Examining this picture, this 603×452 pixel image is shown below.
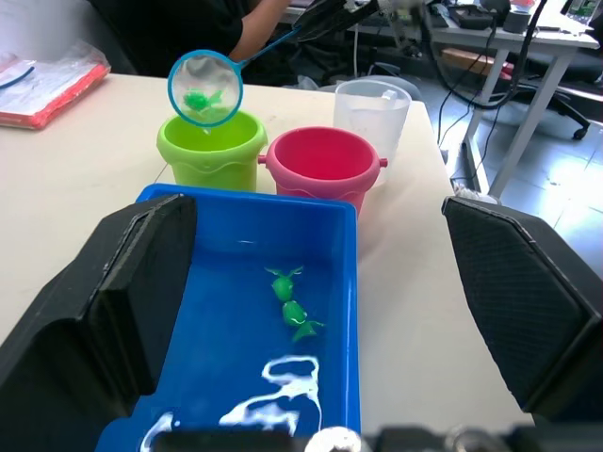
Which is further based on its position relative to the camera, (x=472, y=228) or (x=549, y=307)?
(x=472, y=228)

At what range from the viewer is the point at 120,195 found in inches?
17.71

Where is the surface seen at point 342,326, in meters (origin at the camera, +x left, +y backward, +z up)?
(-0.027, -0.245, -0.067)

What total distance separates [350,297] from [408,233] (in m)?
0.20

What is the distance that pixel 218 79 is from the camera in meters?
0.38

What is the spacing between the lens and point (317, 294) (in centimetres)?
33.2

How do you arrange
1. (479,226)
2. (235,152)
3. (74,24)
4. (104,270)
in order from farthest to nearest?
(74,24) → (235,152) → (479,226) → (104,270)

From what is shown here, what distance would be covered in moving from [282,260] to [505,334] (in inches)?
11.29

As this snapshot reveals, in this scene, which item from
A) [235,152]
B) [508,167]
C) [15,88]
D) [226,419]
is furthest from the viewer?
[508,167]

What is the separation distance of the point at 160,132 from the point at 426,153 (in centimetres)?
38.8

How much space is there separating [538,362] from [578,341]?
0.037 feet

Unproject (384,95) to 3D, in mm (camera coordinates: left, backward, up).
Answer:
(-106, -474, 166)

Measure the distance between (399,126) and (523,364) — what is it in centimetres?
43.4

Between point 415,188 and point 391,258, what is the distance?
149 millimetres

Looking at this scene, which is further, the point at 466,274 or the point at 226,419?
the point at 226,419

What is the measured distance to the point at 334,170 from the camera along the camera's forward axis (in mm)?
433

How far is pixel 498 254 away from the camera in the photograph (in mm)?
76

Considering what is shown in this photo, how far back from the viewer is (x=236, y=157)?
0.37 m

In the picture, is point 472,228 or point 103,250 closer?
point 103,250

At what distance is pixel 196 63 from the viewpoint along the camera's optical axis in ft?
1.23

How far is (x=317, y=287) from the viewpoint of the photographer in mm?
339

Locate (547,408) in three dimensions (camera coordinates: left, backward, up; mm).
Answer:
(-45, -67, -33)

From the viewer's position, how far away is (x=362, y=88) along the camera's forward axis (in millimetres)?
484
